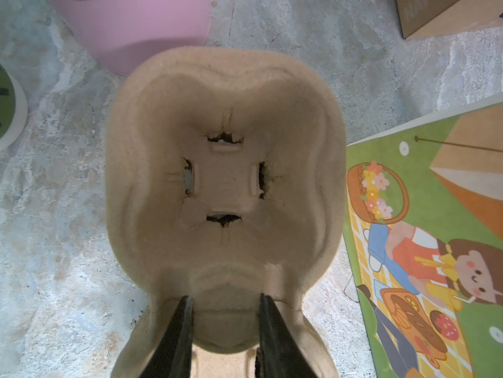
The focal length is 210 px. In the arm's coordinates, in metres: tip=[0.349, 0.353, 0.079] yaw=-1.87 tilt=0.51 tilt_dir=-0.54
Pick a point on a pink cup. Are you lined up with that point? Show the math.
Pink cup: pixel (124, 30)
Going straight down, the gripper lands at: (223, 307)
Gap right in the image ≈ -0.049 m
Gap up in the image ≈ 0.128 m
Image right, in the arm's axes = (cos(yaw), sin(yaw)) = (cos(-1.87), sin(-1.87)) = (-0.295, -0.956)
Image up, in the arm's axes = (-sin(yaw), cos(yaw)) = (0.956, -0.295)
Move = gap right · image right + gap up · image up = -0.049 · (-0.295, -0.956) + 0.128 · (0.956, -0.295) = (0.137, 0.009) m
Goal = tip + move = (0.349, 0.353) + (0.137, 0.009) = (0.486, 0.362) m
Length of the move = √(0.137² + 0.009²) = 0.137 m
Lined up (within 0.02 m)? 0.137 ≥ 0.02, so no
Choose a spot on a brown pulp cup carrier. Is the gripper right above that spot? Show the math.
Brown pulp cup carrier: pixel (227, 130)
Going straight down, the gripper lands at: (223, 307)
Gap right in the image ≈ 0.006 m
Gap up in the image ≈ 0.080 m
Image right, in the arm's axes = (cos(yaw), sin(yaw)) = (cos(-1.87), sin(-1.87)) = (-0.295, -0.956)
Image up, in the arm's axes = (-sin(yaw), cos(yaw)) = (0.956, -0.295)
Move = gap right · image right + gap up · image up = 0.006 · (-0.295, -0.956) + 0.080 · (0.956, -0.295) = (0.075, -0.029) m
Goal = tip + move = (0.349, 0.353) + (0.075, -0.029) = (0.424, 0.324) m
Length of the move = √(0.075² + (-0.029)²) = 0.080 m
Lined up (within 0.02 m)? 0.080 ≥ 0.02, so no
